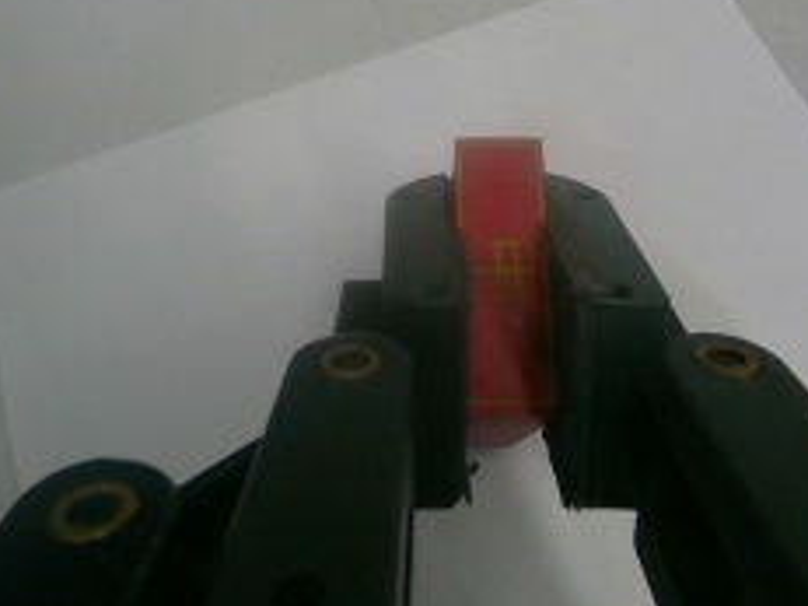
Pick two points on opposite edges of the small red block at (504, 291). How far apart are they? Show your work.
Physical size ≈ 3.7 cm
Opposite edges: (495, 139), (514, 440)
Size in the image = √((514 - 495)² + (440 - 139)²) = 302 px
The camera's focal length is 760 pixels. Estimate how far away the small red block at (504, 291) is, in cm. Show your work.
Distance from the camera = focal length × physical size / size in the image = 760 × 3.7 / 302 = 9.3 cm
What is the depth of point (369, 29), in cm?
14.8
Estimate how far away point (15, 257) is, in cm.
13.1
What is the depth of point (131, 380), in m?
0.12
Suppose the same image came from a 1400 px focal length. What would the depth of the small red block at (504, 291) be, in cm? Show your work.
Distance from the camera = focal length × physical size / size in the image = 1400 × 3.7 / 302 = 17.2 cm
